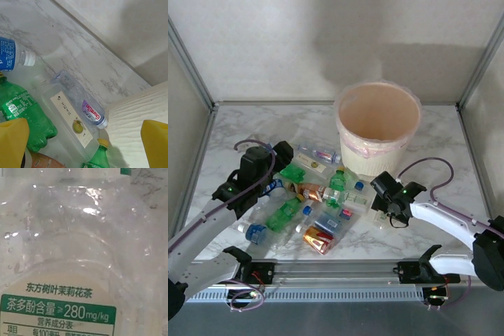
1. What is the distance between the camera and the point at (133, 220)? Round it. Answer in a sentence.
I'd estimate 12 cm.
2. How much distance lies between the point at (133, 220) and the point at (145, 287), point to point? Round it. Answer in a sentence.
The distance is about 3 cm.
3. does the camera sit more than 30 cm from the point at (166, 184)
No.
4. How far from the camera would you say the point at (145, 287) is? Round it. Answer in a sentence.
I'd estimate 13 cm.
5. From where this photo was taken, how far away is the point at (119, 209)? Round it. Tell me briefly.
12 cm.
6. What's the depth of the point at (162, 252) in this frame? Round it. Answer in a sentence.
It's roughly 13 cm from the lens.
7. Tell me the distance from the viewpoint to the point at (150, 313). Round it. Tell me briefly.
13 cm, roughly.
